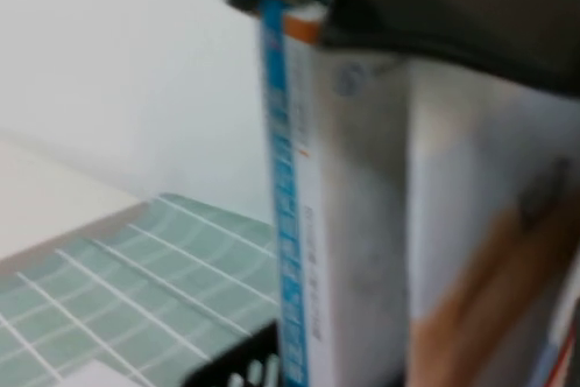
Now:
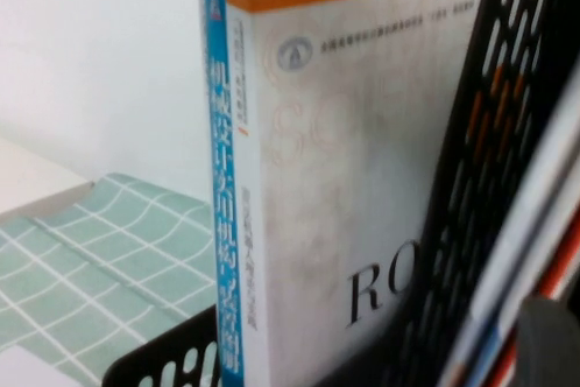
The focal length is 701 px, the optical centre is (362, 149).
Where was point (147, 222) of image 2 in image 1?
[200, 240]
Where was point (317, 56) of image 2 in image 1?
[368, 82]
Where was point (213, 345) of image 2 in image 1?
[274, 358]
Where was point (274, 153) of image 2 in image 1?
[332, 173]
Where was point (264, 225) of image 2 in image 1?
[325, 241]
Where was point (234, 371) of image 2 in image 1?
[298, 381]
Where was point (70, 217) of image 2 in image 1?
[126, 237]
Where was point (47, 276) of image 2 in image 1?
[107, 294]
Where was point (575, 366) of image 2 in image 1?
on the gripper
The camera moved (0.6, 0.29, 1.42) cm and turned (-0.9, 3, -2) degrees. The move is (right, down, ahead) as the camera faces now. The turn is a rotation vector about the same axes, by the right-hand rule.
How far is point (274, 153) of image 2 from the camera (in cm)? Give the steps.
Same point in image 1: (332, 173)
Lens distortion: small
Without the rotation = (332, 173) rotated by (0.9, -3, 2) degrees = (295, 160)
Disparity in x = 295 - 274 = 21 px
Pixels from centre = 295 - 362 = -67 px
Depth = (focal length * move right - pixels from centre * move ahead) / disparity = (701 * 0.6 - (-67) * 1.42) / 21 = (420.6 - (-95.14)) / 21 = 515.74 / 21 = 24.6 cm
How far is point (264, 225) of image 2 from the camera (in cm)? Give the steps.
Same point in image 1: (325, 241)
Lens distortion: small
Without the rotation = (325, 241) rotated by (0.9, -3, 2) degrees = (285, 228)
Disparity in x = 285 - 264 = 21 px
Pixels from centre = 285 - 362 = -77 px
Depth = (focal length * move right - pixels from centre * move ahead) / disparity = (701 * 0.6 - (-77) * 1.42) / 21 = (420.6 - (-109.34)) / 21 = 529.94 / 21 = 25.2 cm
